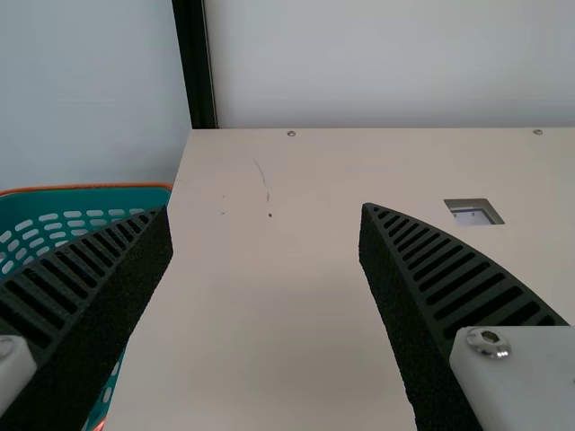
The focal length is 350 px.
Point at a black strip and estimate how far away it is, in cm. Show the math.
Location: (192, 69)
Endpoints: (182, 65), (209, 62)
Size in pixels = √((209 − 182)² + (65 − 62)²) = 27 px
Actual size ≈ 4.0 cm
Distance = focal length × actual size / size in pixels = 350 × 4.0 / 27 = 51.9 cm
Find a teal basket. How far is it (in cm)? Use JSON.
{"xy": [40, 220], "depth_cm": 54.2}
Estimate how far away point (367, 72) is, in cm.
60.1
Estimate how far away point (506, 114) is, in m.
0.664
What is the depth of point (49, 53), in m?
0.546
